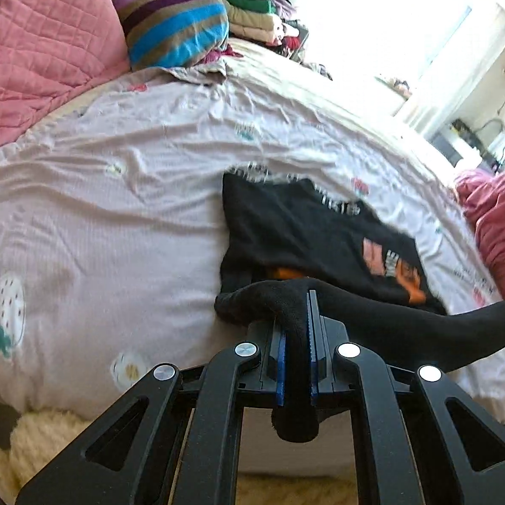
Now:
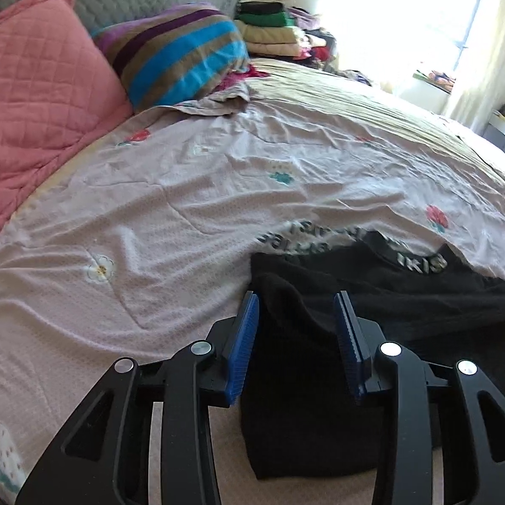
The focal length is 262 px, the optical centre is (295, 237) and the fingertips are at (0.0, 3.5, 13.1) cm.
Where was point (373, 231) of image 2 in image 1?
[307, 179]
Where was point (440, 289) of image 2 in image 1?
[351, 225]
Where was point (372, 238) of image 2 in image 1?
[305, 183]
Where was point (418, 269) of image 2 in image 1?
[336, 209]
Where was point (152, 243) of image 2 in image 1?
[155, 159]
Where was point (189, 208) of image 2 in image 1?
[180, 143]
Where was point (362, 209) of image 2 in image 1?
[301, 166]
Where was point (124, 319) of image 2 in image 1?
[134, 200]
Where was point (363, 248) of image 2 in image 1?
[298, 186]
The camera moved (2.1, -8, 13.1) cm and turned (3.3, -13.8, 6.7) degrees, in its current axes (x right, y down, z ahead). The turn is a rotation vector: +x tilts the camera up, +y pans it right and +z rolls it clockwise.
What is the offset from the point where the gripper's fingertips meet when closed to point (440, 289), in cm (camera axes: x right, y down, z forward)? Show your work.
Match in image 1: (351, 225)
Lens distortion: too large to triangulate
Depth by eye: about 29.3 cm
Right of the camera: about 18.5 cm
Down from the camera: about 6.6 cm
From the fingertips = (right, down, depth) - fingertips = (18.5, 6.6, 29.3) - (0.0, 3.5, 13.1) = (18.5, 3.1, 16.2) cm
Between the fingers? no
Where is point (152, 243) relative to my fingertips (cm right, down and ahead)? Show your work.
Match in image 1: (155, 159)
Lens distortion: too large to triangulate
Depth by eye: about 24.9 cm
Right of the camera: about -15.2 cm
Down from the camera: about 0.7 cm
From the fingertips = (right, down, depth) - fingertips = (-15.2, 0.7, 24.9) - (0.0, 3.5, 13.1) = (-15.2, -2.8, 11.8) cm
Between the fingers? no
